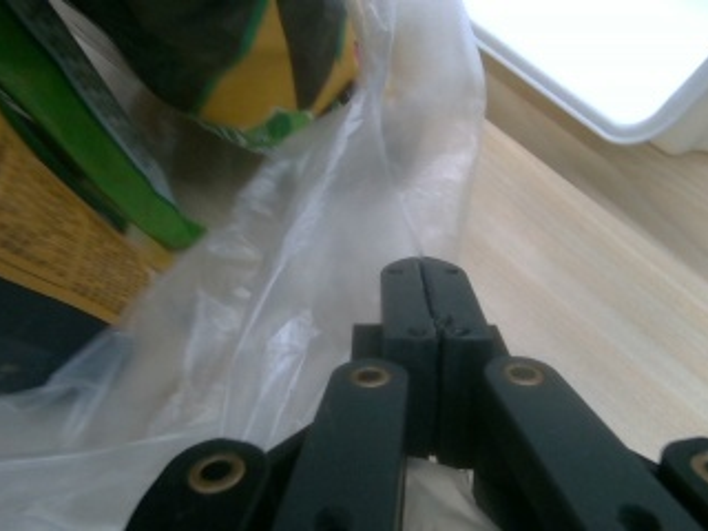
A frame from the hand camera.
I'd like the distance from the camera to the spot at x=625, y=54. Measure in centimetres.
20.1cm
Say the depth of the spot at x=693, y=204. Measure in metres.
0.173m
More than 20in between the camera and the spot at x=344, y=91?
No
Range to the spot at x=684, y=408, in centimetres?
14.6cm
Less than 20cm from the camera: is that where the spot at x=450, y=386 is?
Yes
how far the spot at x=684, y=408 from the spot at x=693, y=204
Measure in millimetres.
77mm
